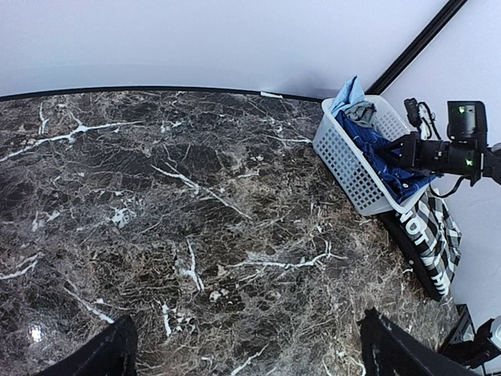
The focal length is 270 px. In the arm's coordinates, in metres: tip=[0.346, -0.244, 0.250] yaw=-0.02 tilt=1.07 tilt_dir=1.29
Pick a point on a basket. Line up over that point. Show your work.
Basket: at (371, 199)
Going straight down, the gripper lands at: (164, 340)
Offset right in the image ≈ 0.337 m
Offset up in the image ≈ 0.239 m
Image right, in the arm's axes = (cos(yaw), sin(yaw)) = (cos(-0.02), sin(-0.02)) = (1.000, -0.020)
Image up, in the arm's axes = (-sin(yaw), cos(yaw)) = (0.020, 1.000)
Move = offset right × image right + offset up × image up = 0.337 × (1.000, -0.020) + 0.239 × (0.020, 1.000) = (0.342, 0.232) m
New position = tip + move = (0.346, -0.244) + (0.342, 0.232) = (0.688, -0.012) m
Distance to move = √(0.342² + 0.232²) = 0.413 m
Lined up before the move (within 0.02 m)? 0.413 ≥ 0.02, so no
